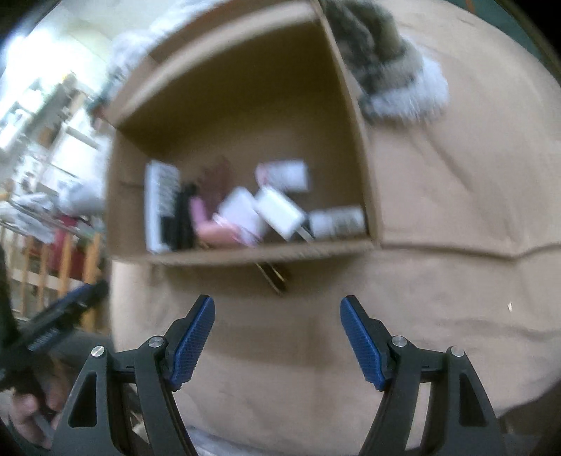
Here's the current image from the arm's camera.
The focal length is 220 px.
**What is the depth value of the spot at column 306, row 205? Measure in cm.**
19.9 cm

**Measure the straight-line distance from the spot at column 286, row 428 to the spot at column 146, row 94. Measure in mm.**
371 mm

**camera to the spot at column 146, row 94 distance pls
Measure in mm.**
159 mm

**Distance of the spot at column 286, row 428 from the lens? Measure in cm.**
15.0 cm

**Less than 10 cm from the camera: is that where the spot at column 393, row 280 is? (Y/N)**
N

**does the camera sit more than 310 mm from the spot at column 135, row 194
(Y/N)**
N

